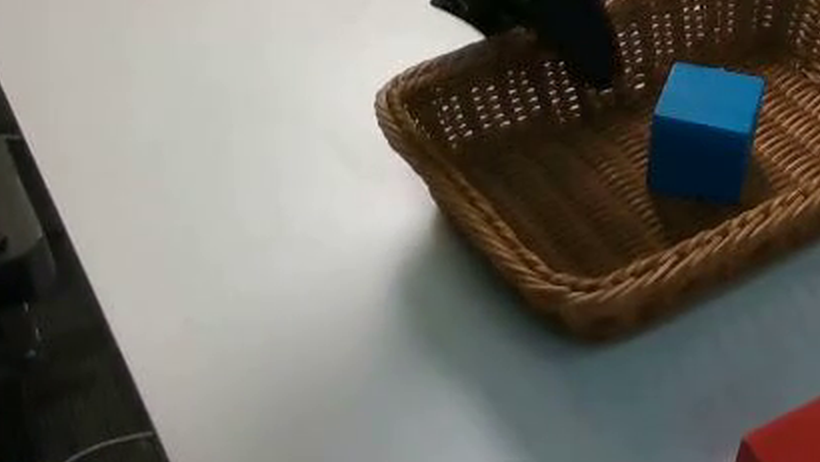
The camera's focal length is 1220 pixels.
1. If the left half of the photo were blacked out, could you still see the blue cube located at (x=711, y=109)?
yes
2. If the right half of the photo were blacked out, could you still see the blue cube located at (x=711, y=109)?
no
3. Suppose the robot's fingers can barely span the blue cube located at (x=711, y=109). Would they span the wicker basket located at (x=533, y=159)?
no
